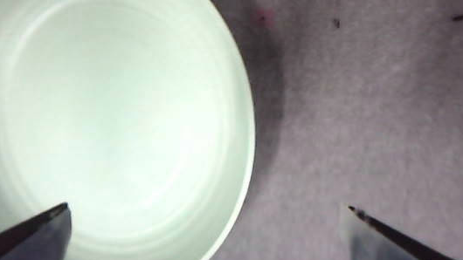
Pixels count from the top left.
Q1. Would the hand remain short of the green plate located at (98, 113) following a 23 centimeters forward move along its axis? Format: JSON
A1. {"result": false}

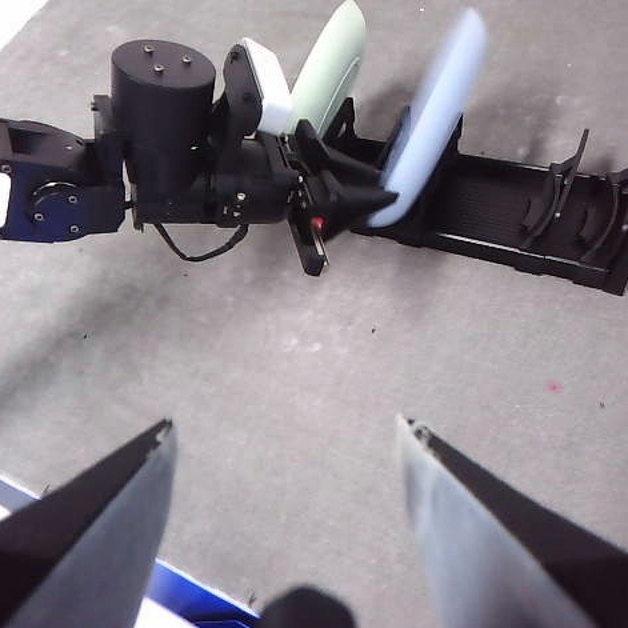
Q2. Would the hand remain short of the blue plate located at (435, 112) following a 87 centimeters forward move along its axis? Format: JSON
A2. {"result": false}

